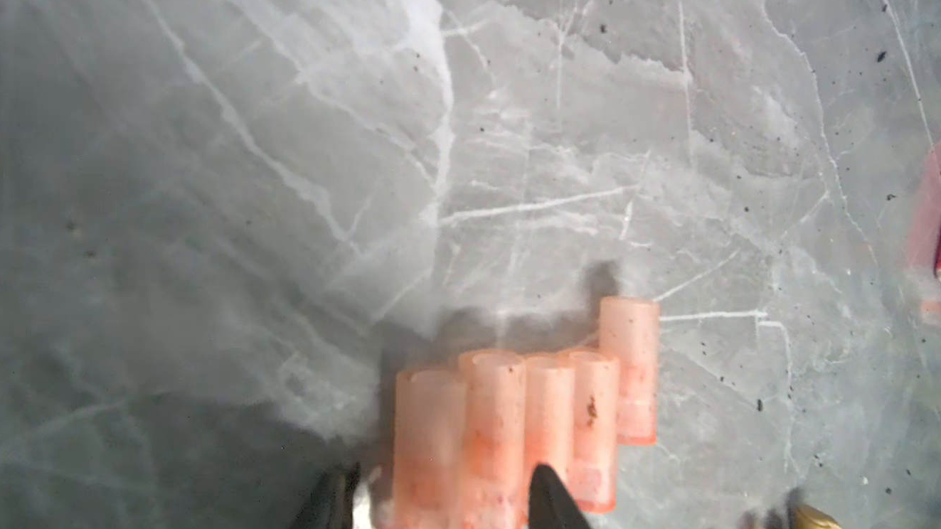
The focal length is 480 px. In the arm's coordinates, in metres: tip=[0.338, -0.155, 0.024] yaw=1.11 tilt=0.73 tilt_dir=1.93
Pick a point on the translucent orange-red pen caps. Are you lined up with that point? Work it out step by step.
Translucent orange-red pen caps: at (525, 419)
Spot straight below the gripper: (441, 485)
Error right in the image ≈ 0.023 m
Error up in the image ≈ 0.008 m
Image right, in the arm's axes = (cos(yaw), sin(yaw)) = (cos(1.11), sin(1.11)) = (0.445, 0.896)
Image up, in the arm's axes = (-sin(yaw), cos(yaw)) = (-0.896, 0.445)
Move = error right × image right + error up × image up = 0.023 × (0.445, 0.896) + 0.008 × (-0.896, 0.445) = (0.003, 0.024) m
Goal = tip + move = (0.338, -0.155) + (0.003, 0.024) = (0.341, -0.131) m
Length of the move = √(0.003² + 0.024²) = 0.024 m
Lined up (within 0.02 m)? 0.024 ≥ 0.02, so no
